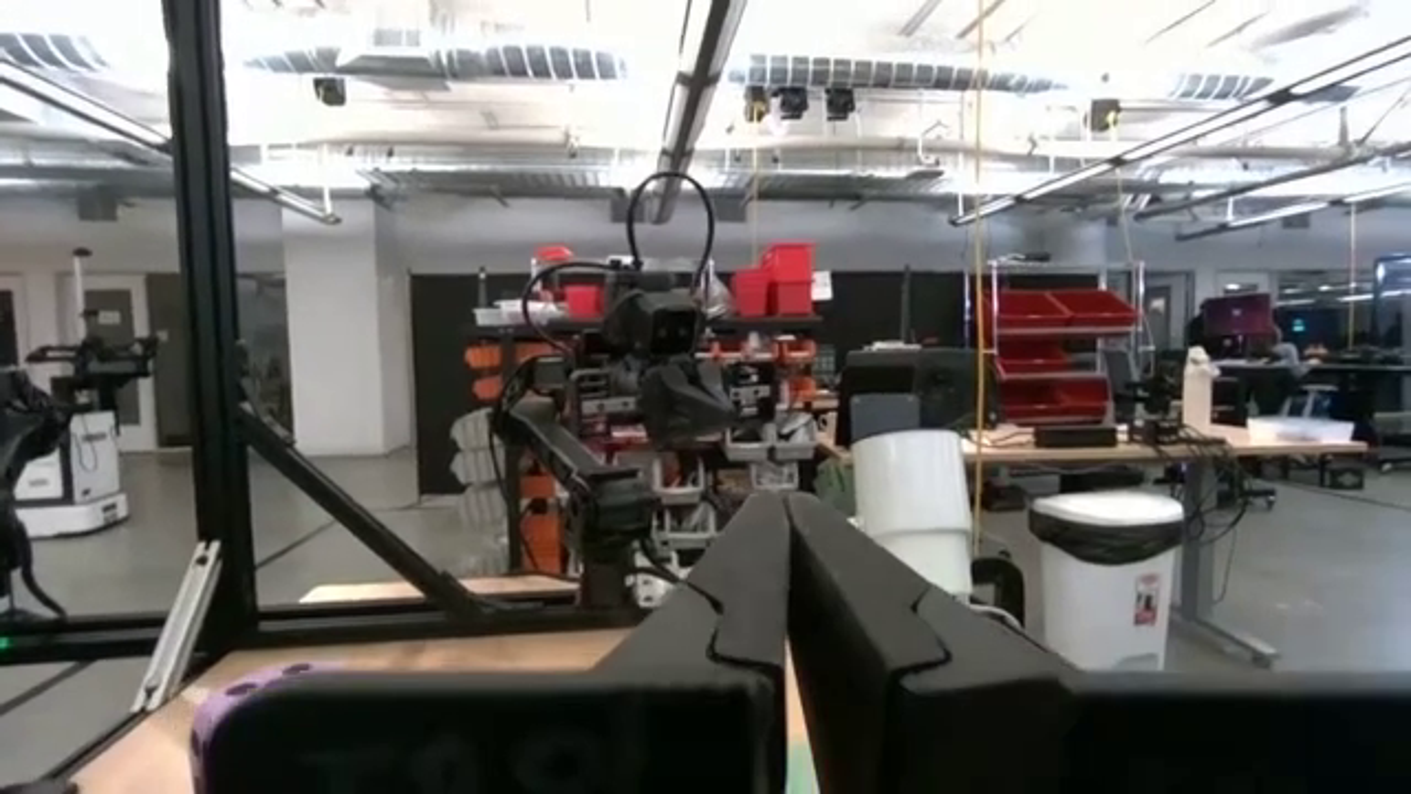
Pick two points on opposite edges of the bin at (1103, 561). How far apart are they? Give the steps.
Physical size ≈ 37.6 cm
Edges: (1041, 580), (1173, 580)
Apparent size = 1173 - 1041 = 132 px
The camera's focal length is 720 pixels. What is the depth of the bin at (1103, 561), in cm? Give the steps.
Distance = focal length * physical size / apparent size = 720 * 37.6 / 132 = 205.1 cm
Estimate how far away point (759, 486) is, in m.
2.40
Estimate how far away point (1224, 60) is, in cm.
397.5
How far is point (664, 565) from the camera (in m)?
0.77
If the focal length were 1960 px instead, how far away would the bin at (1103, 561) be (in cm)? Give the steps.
Distance = focal length * physical size / apparent size = 1960 * 37.6 / 132 = 558.3 cm
